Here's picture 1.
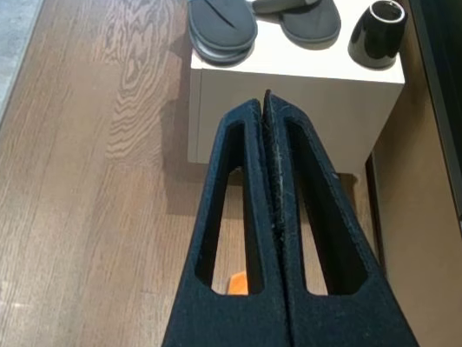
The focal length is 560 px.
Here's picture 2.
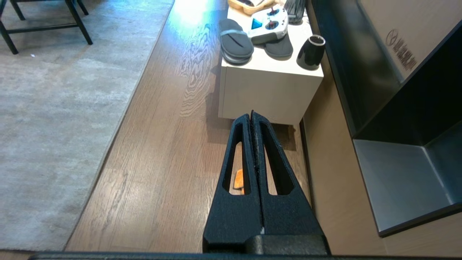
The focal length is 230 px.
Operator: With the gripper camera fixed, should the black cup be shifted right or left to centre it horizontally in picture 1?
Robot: Left.
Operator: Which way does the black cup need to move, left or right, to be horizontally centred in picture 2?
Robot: Left.
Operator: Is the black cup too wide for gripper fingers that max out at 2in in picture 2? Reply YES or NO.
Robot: YES.
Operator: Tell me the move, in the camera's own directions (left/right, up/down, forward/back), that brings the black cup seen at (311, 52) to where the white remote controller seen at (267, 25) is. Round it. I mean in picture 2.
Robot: Left: 6in, up: 5in and forward: 3in.
